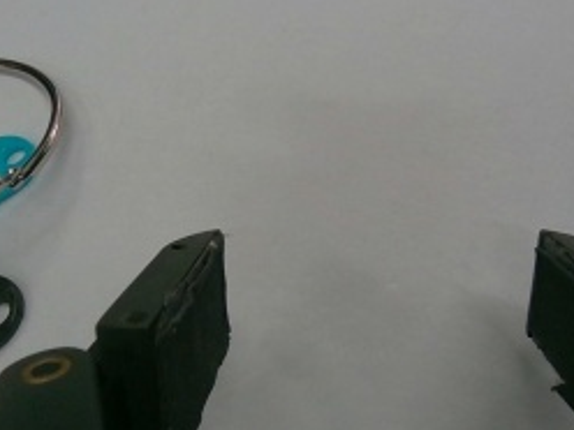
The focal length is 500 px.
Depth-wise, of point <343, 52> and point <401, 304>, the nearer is point <401, 304>.
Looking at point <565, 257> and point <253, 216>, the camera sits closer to point <565, 257>.
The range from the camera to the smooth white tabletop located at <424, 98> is 15 cm.
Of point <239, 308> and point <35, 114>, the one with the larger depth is point <35, 114>.
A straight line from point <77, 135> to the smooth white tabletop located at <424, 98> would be 11 cm long.
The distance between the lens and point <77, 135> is 16 cm.
